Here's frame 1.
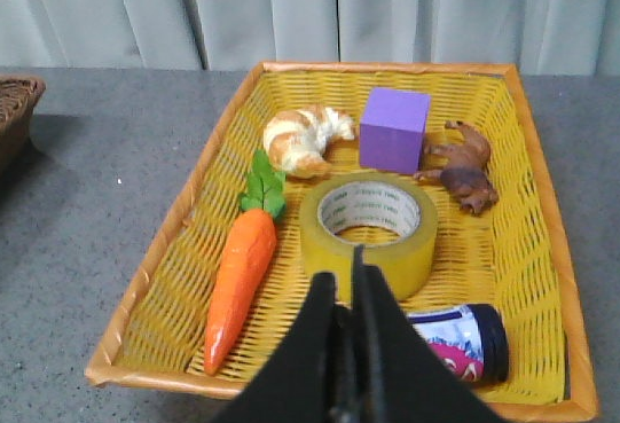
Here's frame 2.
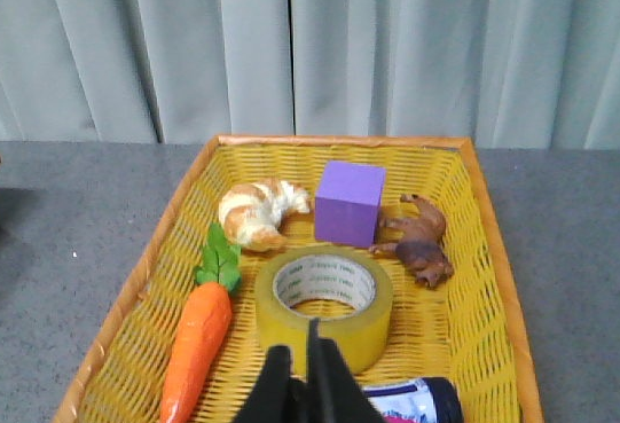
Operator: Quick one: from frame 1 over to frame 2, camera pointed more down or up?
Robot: up
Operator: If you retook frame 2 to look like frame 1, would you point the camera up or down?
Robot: down
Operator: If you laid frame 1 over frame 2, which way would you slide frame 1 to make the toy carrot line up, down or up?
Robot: down
